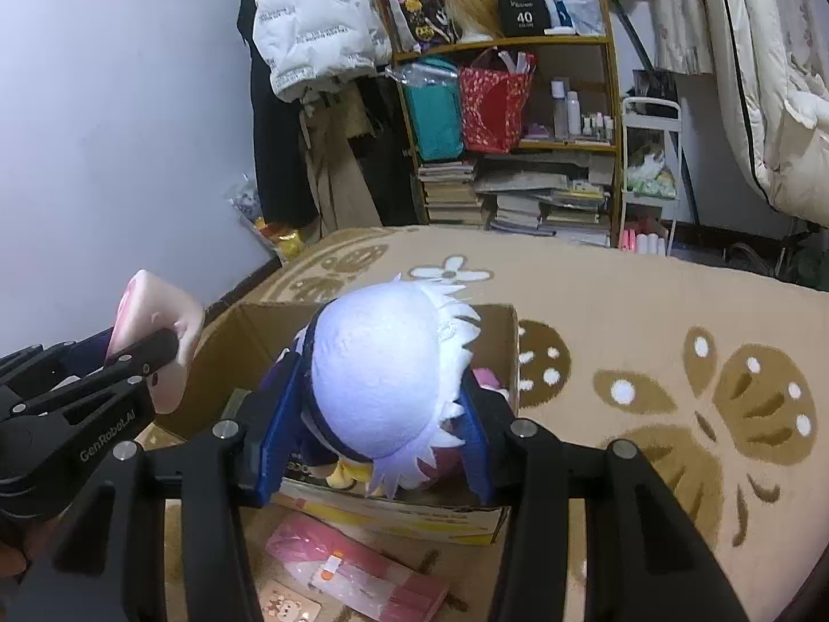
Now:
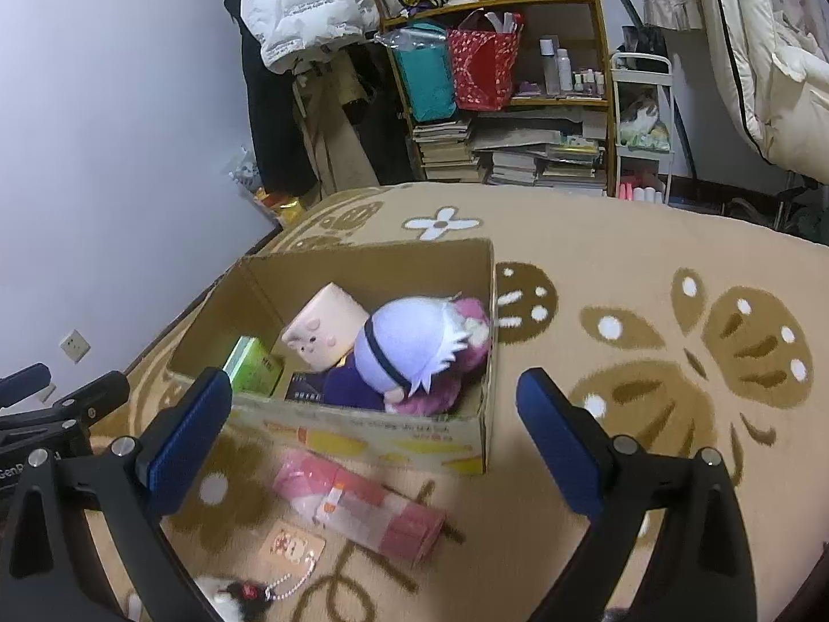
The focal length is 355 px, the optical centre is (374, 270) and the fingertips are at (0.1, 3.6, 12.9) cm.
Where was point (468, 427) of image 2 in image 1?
[488, 516]
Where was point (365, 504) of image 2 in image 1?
[365, 575]
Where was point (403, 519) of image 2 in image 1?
[406, 590]
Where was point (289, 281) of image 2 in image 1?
[290, 333]
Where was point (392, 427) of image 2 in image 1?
[405, 512]
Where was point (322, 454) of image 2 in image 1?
[320, 519]
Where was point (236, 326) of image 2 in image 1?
[231, 377]
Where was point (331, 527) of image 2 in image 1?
[328, 593]
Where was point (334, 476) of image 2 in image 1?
[332, 543]
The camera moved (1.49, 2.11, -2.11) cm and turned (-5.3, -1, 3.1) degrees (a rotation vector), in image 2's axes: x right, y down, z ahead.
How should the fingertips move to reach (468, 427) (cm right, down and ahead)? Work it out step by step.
In image 1: (488, 516)
Lens distortion: too large to triangulate
Depth ≈ 16.2 cm
Right of the camera ≈ 4.8 cm
Down from the camera ≈ 7.9 cm
From the fingertips = (right, down, depth) − fingertips = (4.8, 7.9, 16.2) − (0.1, 3.6, 12.9) = (4.7, 4.3, 3.3) cm
If I closed now, would that point be between the fingertips? no
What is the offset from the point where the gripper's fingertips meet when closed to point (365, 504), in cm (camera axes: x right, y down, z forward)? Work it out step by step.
In image 1: (365, 575)
Lens distortion: too large to triangulate
Depth ≈ 21.1 cm
Right of the camera ≈ -0.6 cm
Down from the camera ≈ 16.6 cm
From the fingertips = (right, down, depth) − fingertips = (-0.6, 16.6, 21.1) − (0.1, 3.6, 12.9) = (-0.7, 13.0, 8.2) cm
If I closed now, would that point be between the fingertips? no
